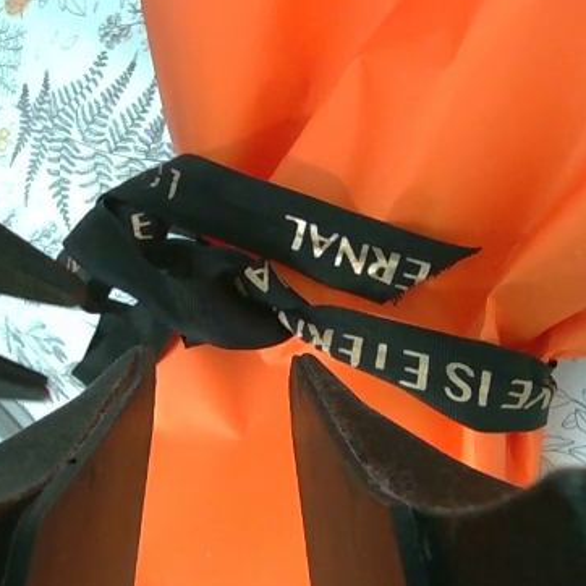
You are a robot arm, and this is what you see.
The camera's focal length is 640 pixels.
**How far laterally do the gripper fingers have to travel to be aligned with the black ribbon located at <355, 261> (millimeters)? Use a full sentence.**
The arm's lateral step to align the jaws with the black ribbon located at <355, 261> is 39 millimeters to the right.

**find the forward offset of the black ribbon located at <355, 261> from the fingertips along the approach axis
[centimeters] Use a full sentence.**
The gripper's remaining advance to be level with the black ribbon located at <355, 261> is 4.4 centimeters.

